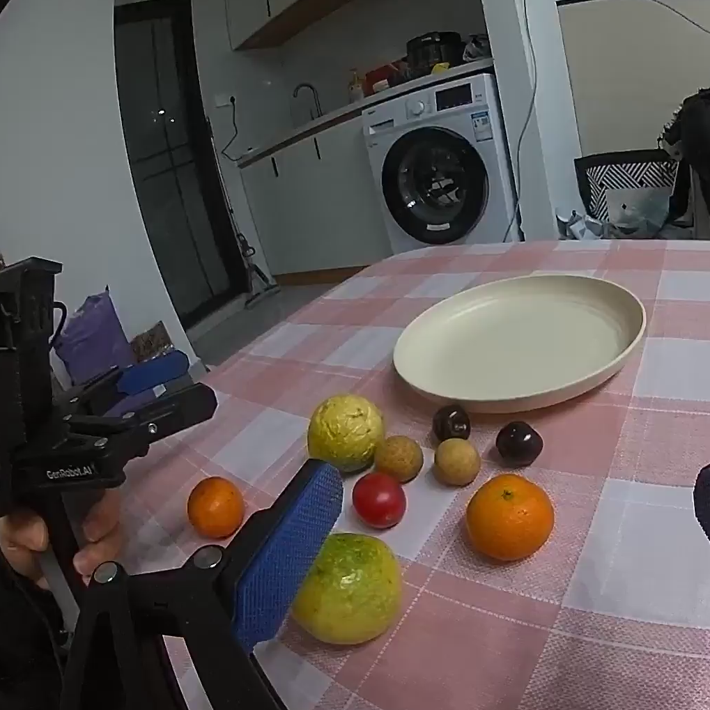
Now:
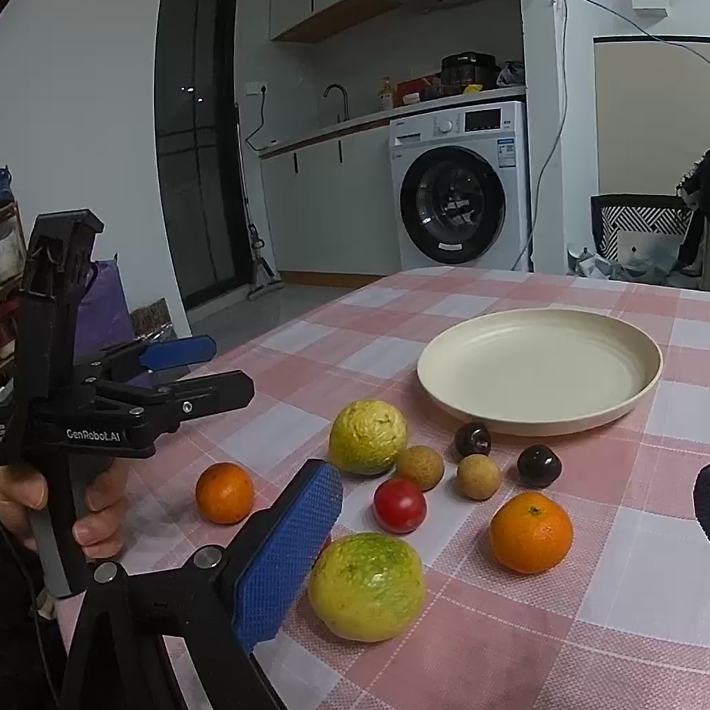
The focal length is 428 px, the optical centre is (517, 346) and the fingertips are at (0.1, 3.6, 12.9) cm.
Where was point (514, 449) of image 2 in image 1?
[494, 428]
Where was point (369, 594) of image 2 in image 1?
[338, 596]
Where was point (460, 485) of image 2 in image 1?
[439, 472]
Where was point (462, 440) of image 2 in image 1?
[440, 425]
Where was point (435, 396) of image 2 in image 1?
[410, 383]
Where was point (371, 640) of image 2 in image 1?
[352, 642]
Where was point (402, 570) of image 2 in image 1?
[371, 570]
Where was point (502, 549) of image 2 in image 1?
[479, 537]
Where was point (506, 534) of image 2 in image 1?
[481, 521]
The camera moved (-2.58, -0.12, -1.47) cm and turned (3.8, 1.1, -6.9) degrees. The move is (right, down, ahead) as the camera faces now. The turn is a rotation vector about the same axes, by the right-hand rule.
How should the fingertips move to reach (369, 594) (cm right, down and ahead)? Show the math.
Match in image 1: (338, 596)
Lens distortion: too large to triangulate
Depth ≈ 14.6 cm
Right of the camera ≈ -6.1 cm
Down from the camera ≈ 10.2 cm
Offset = (right, down, depth) - fingertips = (-6.1, 10.2, 14.6) - (0.1, 3.6, 12.9) = (-6.2, 6.6, 1.7) cm
Between the fingers? no
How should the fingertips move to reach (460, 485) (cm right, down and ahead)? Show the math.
Match in image 1: (439, 472)
Lens distortion: small
With the camera's turn undone = (439, 472) rotated by (-3.8, -1.1, 6.9) degrees = (412, 493)
Disparity in x = 412 - 460 = -48 px
Pixels from centre = 412 - 517 = -105 px
Depth = (focal length × move right - pixels from centre × move ahead) / disparity = (428 × (-2.58) - (-105) × (-1.47)) / (-48) = (-1104.24 - 154.35) / (-48) = -1258.59 / (-48) = 26.2 cm
Right of the camera ≈ -3.6 cm
Down from the camera ≈ 8.9 cm
Offset = (right, down, depth) - fingertips = (-3.6, 8.9, 26.2) - (0.1, 3.6, 12.9) = (-3.7, 5.3, 13.3) cm
Between the fingers? no
